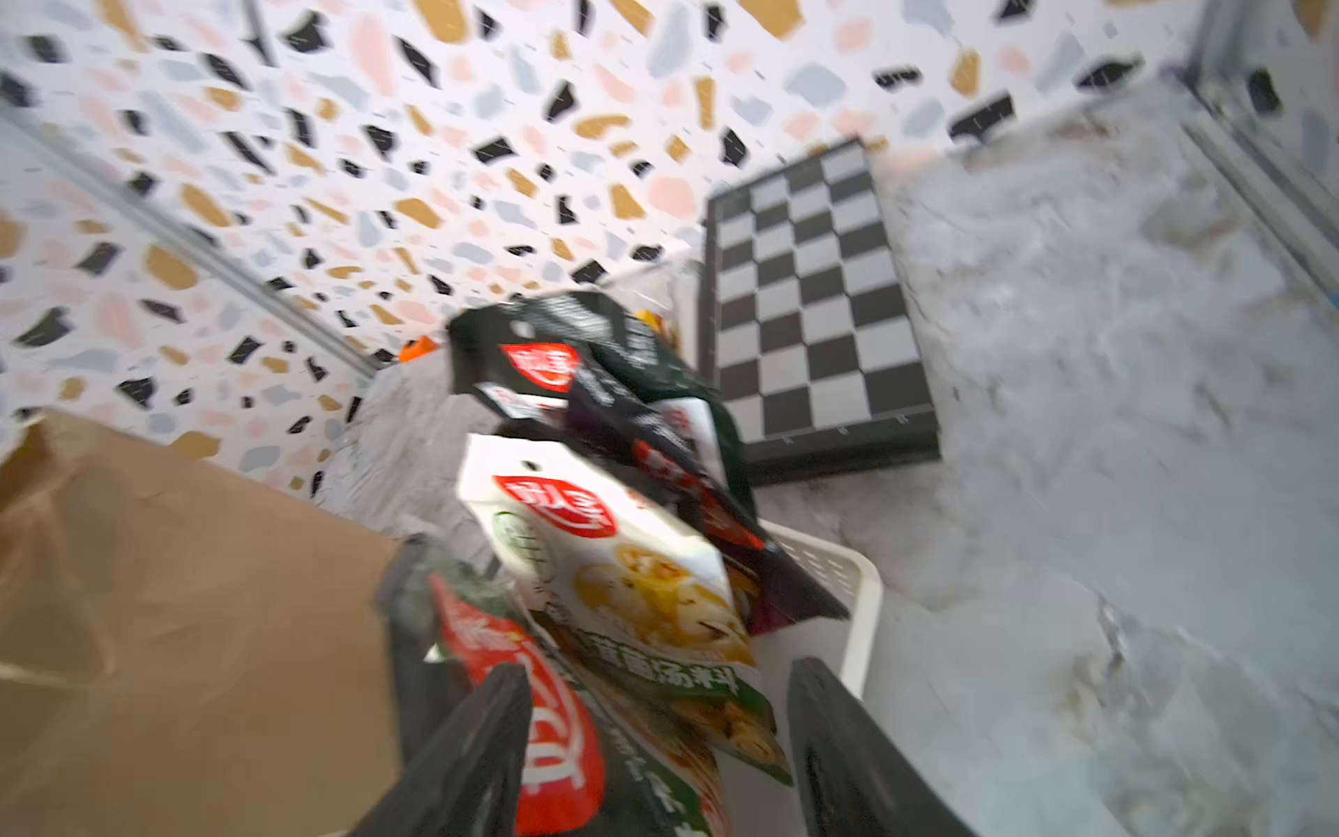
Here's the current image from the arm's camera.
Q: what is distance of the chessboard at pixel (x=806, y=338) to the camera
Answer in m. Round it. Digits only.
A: 0.40
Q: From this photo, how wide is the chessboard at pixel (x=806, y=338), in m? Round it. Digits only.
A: 0.18
